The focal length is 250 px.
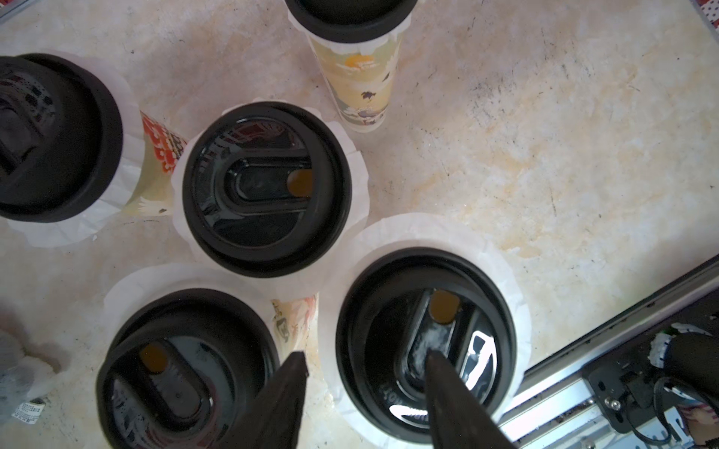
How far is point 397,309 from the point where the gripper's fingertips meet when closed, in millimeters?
30

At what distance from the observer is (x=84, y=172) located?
0.451 ft

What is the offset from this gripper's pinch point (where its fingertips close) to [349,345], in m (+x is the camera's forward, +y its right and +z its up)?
(0.029, -0.007, -0.006)

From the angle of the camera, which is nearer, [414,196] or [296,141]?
[296,141]

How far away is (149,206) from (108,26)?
0.332 meters

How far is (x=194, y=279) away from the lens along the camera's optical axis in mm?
135

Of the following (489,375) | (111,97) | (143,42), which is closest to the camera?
(489,375)

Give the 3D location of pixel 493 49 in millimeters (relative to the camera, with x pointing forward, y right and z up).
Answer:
(318, 164, 203)

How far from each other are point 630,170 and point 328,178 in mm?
386

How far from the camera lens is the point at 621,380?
27.9cm

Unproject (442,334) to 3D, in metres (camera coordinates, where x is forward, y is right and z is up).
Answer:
(0.117, 0.037, -0.049)

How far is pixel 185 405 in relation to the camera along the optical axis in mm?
120

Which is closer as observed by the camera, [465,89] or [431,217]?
[431,217]

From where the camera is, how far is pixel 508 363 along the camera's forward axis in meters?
0.115

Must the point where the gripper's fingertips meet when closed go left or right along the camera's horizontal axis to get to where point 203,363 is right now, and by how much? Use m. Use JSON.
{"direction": "left", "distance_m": 0.075}

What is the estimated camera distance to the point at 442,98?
316 millimetres

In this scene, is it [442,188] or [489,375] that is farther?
[442,188]

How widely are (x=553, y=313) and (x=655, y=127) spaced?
0.247 meters

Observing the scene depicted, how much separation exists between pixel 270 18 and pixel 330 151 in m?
0.312

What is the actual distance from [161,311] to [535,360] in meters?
0.363

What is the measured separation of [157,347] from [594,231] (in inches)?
16.46

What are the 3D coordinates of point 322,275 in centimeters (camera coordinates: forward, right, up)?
(13.9, -2.2, -2.8)

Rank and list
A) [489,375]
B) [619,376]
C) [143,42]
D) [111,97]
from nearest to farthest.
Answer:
[489,375] → [111,97] → [619,376] → [143,42]

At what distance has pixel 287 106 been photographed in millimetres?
133

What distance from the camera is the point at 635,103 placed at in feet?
1.012

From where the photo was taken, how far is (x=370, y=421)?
0.393 feet

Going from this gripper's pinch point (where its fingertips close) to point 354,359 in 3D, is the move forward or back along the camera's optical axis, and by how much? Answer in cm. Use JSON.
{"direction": "forward", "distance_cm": 2.4}
